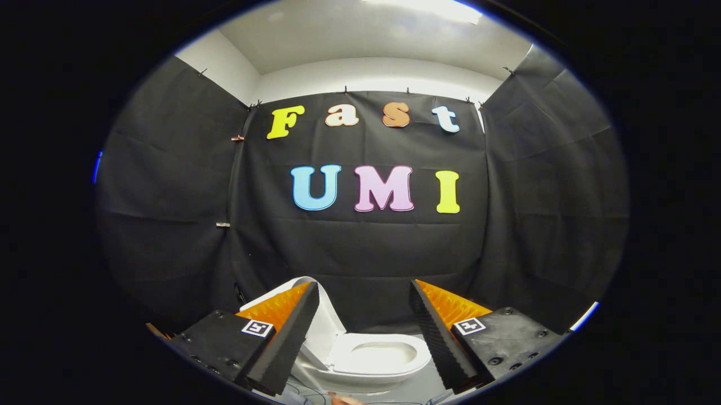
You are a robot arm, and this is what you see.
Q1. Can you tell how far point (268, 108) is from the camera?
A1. Roughly 121.9 cm.

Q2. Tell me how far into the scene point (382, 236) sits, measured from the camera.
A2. Looks like 101.0 cm.

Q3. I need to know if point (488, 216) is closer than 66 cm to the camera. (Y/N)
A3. N

